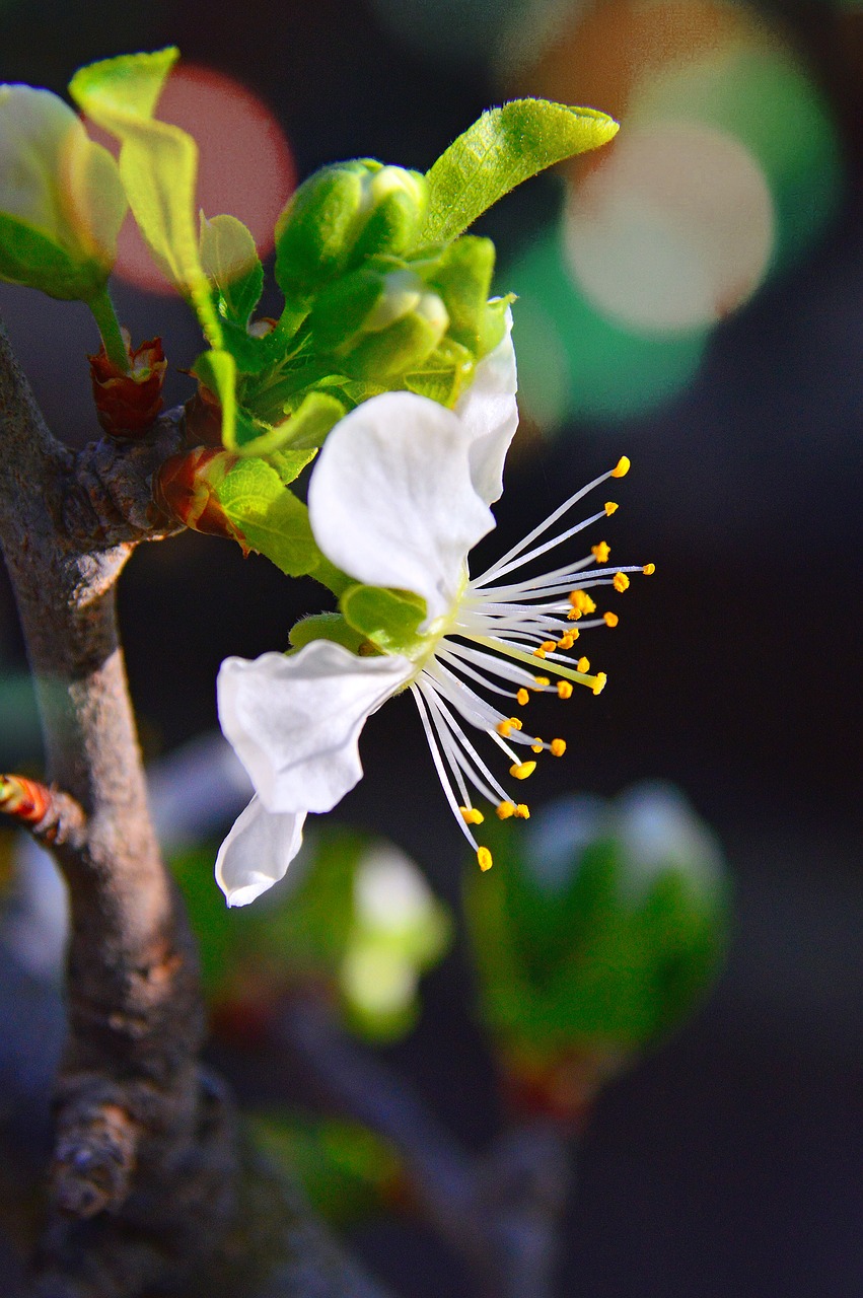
How far is the green leaf at x=152, y=166 from me, looking through this camera in meters?

~0.058 metres

Work out how far point x=147, y=411 is from the camera's viewpoint. I need it in meters.

~0.064 metres

how far away is the white petal at x=400, y=499 from the camera in this shot
I need it in meters.

~0.062 metres

Can you tell how far point x=238, y=707 is from the camera in meters?

~0.060 metres

How far from the camera would you say point x=138, y=466 is in meters?

~0.064 metres

How much distance separates the camera from point x=133, y=1053 in meters?

~0.076 metres

